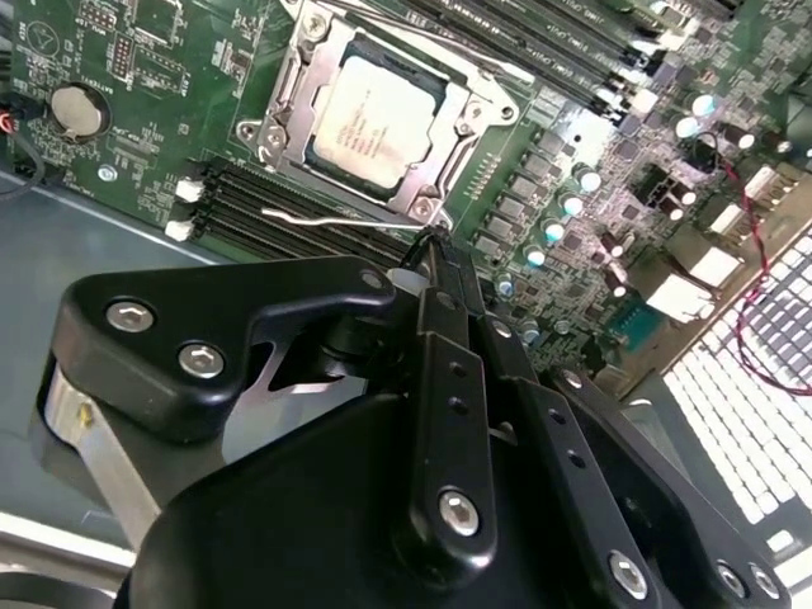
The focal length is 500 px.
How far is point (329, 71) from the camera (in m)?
0.194
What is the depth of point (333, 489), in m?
0.068
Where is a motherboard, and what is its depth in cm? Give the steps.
Position in the image: (565, 132)
Edge pixels: (84, 194), (792, 194)
Size in pixels = 792 − 84 = 708 px
Physical size ≈ 30.9 cm
Distance from the camera = focal length × physical size ÷ size in pixels = 500 × 30.9 ÷ 708 = 21.8 cm
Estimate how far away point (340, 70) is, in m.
0.194
